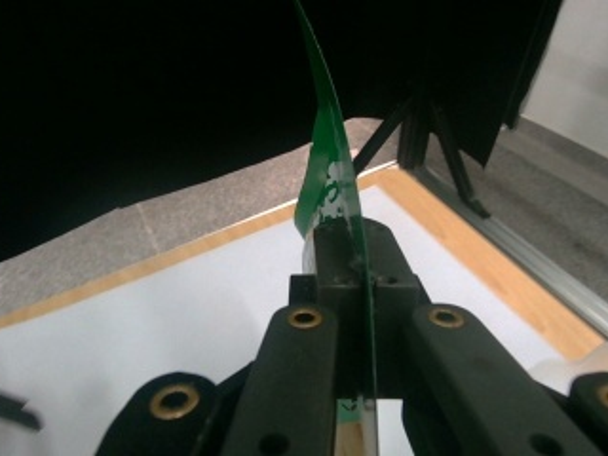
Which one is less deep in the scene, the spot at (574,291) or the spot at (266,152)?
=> The spot at (574,291)
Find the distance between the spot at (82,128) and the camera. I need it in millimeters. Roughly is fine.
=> 1023 millimeters
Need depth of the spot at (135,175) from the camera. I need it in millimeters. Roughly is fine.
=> 1194 millimeters
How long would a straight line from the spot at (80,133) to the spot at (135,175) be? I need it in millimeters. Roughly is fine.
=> 197 millimeters
